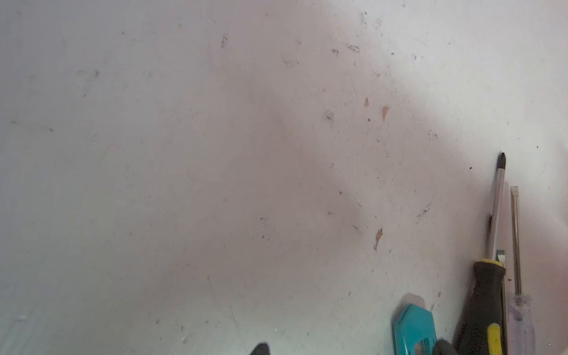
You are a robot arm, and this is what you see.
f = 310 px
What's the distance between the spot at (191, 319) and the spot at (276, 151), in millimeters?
approx. 70 mm
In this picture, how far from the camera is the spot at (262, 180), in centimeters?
approx. 13.7 cm
